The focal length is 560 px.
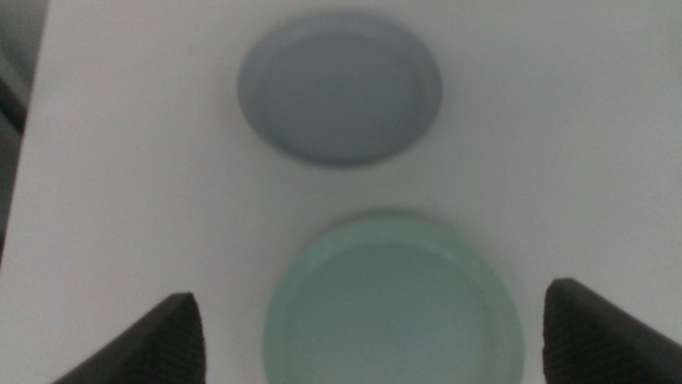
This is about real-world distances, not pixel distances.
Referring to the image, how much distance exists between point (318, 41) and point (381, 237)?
21.6 cm

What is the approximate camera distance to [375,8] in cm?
58.0

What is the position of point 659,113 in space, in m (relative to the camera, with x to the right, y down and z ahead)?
(0.300, -0.074, 0.521)

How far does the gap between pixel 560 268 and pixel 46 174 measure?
1.411ft

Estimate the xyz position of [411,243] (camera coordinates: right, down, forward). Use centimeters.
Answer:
(5.7, 4.2, 45.4)

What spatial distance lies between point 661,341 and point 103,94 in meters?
0.520

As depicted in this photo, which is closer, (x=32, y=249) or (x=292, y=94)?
(x=32, y=249)

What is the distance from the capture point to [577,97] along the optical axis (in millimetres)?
531

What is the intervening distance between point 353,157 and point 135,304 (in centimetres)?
20.9

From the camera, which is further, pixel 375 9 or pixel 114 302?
pixel 375 9

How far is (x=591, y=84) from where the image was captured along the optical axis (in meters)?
0.539

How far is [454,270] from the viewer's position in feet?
1.455

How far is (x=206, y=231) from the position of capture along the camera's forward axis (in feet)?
1.506

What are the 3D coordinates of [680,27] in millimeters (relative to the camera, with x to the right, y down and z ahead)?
(357, -173, 579)

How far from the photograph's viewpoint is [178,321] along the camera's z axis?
0.104 m

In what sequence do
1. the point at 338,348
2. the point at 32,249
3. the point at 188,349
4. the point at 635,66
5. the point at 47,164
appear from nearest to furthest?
the point at 188,349, the point at 338,348, the point at 32,249, the point at 47,164, the point at 635,66

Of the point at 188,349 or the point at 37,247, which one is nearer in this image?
the point at 188,349

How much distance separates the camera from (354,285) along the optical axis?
43.8 centimetres

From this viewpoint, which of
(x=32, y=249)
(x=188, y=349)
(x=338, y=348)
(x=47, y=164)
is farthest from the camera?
(x=47, y=164)

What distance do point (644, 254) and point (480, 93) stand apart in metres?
0.199

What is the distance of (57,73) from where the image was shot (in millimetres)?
531

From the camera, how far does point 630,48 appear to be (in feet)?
1.851

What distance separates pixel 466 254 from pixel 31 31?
0.584 m
